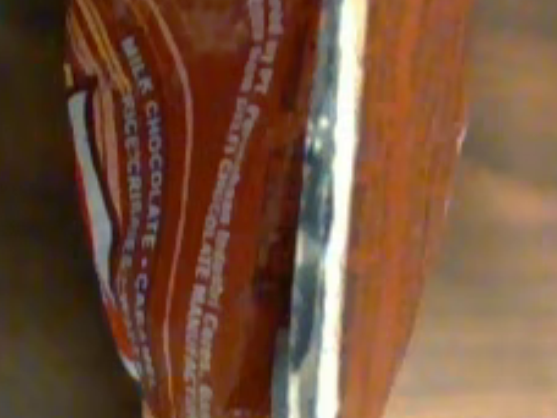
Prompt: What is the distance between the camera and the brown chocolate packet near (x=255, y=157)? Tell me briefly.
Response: Estimated at 6.1 cm.

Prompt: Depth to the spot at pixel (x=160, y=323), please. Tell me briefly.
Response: Approximately 6.7 cm.

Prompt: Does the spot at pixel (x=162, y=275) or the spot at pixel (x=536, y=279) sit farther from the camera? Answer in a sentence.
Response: It would be the spot at pixel (x=536, y=279).

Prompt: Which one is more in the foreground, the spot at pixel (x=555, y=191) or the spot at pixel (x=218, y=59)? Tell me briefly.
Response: Going with the spot at pixel (x=218, y=59).

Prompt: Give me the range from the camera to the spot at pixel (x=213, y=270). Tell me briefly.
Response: 6.4 cm from the camera.

